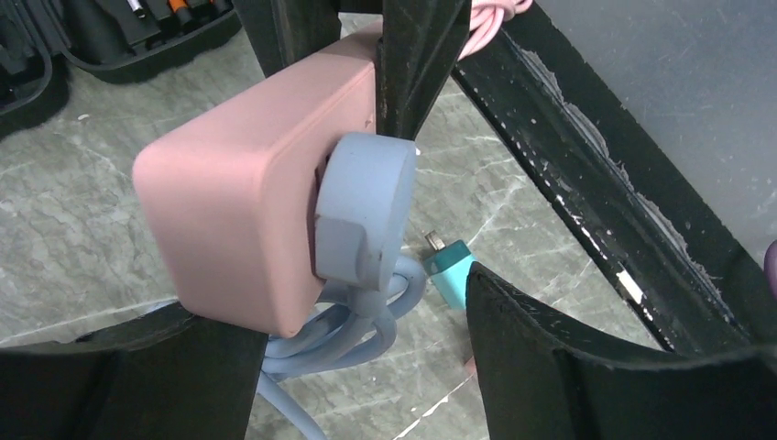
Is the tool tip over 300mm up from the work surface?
no

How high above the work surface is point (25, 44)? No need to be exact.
24mm

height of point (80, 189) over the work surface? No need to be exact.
0mm

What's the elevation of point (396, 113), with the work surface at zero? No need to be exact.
195mm

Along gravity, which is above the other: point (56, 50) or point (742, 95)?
point (56, 50)

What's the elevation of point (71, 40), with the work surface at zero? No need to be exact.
26mm

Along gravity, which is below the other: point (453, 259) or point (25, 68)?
point (25, 68)

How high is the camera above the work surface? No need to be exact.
308mm

